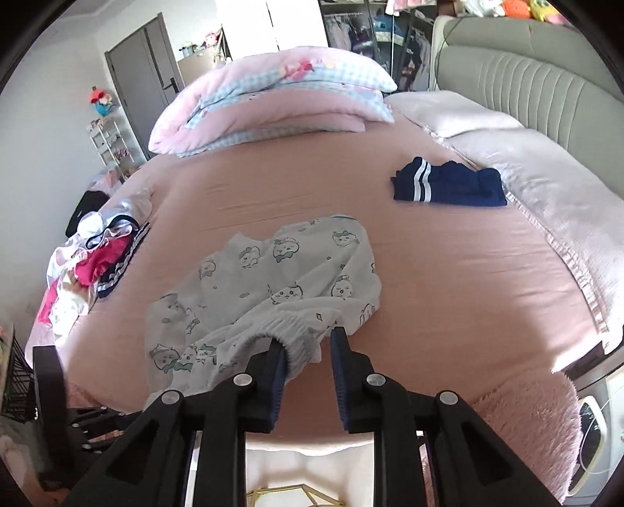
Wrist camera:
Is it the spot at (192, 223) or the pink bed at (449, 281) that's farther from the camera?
The spot at (192, 223)

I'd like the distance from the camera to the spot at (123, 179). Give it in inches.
Approximately 72.1 inches

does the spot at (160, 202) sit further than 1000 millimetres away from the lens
No

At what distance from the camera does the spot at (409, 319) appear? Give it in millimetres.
Approximately 260 millimetres

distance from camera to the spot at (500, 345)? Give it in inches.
Approximately 8.1 inches

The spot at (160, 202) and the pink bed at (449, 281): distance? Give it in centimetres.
Approximately 78.5 centimetres

